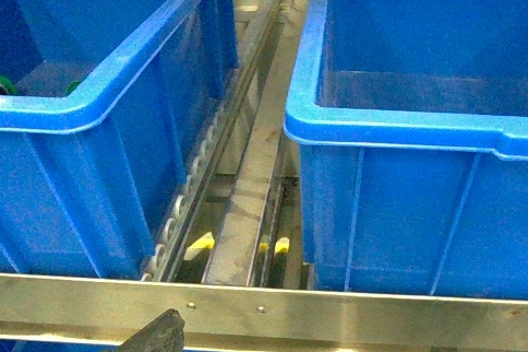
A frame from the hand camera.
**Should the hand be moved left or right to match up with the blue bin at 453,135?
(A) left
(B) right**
B

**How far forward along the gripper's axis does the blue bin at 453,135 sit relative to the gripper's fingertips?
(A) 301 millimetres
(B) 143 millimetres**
B

